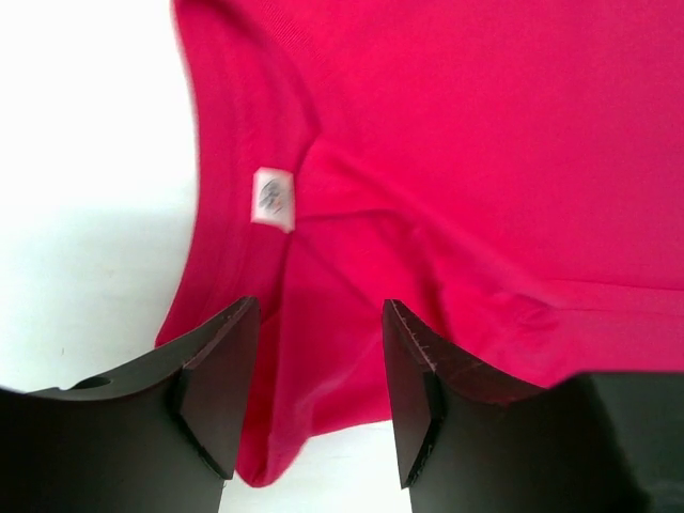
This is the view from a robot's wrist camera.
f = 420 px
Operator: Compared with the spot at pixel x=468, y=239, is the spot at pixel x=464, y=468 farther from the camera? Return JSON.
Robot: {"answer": false}
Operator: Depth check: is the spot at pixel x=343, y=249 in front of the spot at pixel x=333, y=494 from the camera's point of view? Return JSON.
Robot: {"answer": true}
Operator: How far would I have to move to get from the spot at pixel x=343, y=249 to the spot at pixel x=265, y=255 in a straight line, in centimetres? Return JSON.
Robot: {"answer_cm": 4}
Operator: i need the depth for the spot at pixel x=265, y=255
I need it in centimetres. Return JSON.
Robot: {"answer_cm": 22}
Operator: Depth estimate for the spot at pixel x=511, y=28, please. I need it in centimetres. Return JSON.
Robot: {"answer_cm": 21}
